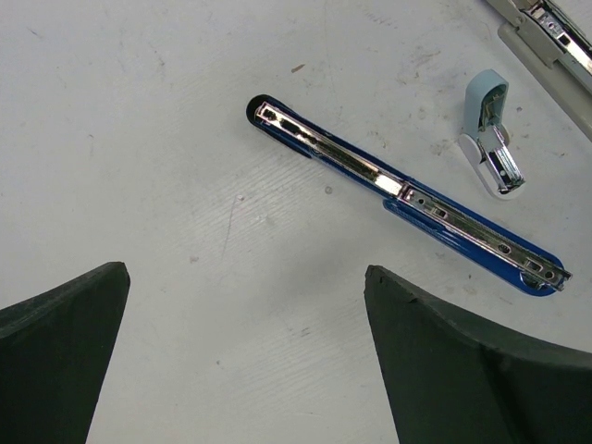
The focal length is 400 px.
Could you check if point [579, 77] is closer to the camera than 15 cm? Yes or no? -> no
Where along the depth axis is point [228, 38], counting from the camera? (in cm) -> It's roughly 35.6 cm from the lens.
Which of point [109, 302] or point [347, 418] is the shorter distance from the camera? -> Point [109, 302], by the look of it.
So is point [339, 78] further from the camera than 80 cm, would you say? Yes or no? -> no
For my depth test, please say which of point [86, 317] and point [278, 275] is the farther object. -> My answer is point [278, 275].
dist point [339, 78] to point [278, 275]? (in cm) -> Best guess: 18.0 cm.
